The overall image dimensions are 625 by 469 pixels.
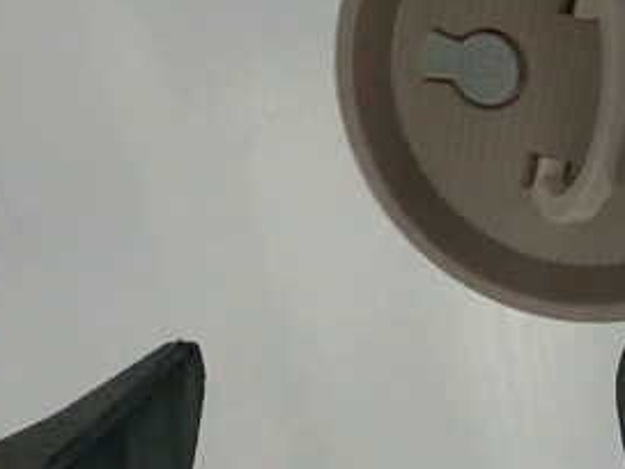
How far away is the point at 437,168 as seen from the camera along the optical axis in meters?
0.22

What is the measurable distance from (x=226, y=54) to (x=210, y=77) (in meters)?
0.01

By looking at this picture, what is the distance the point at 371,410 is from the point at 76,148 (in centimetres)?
15.8

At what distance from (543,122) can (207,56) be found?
0.16 m

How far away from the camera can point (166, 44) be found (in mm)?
333

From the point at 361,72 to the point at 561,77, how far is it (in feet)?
0.17

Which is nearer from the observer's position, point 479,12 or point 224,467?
point 479,12

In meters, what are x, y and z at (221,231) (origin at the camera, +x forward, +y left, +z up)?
(0.351, 0.034, 0.001)

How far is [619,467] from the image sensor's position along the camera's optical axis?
29.4cm

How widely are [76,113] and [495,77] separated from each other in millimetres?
214

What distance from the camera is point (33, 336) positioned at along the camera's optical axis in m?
0.43

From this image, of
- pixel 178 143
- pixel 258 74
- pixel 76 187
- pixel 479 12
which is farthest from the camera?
pixel 76 187

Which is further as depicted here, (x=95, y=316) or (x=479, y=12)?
(x=95, y=316)

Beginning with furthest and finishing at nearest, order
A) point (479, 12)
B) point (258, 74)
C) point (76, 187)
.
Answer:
point (76, 187) > point (258, 74) > point (479, 12)

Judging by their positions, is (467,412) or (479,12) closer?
(479,12)

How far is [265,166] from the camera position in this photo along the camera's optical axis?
0.33 m

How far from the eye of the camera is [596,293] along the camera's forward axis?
0.696 feet

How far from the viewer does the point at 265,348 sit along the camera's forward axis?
35.9 cm

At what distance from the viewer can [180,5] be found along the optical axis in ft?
1.06

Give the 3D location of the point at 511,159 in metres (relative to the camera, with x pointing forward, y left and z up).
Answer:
(0.210, -0.047, 0.018)

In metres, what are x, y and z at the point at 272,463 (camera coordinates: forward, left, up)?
(0.381, 0.016, -0.096)

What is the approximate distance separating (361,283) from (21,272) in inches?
6.97

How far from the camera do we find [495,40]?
0.20 meters
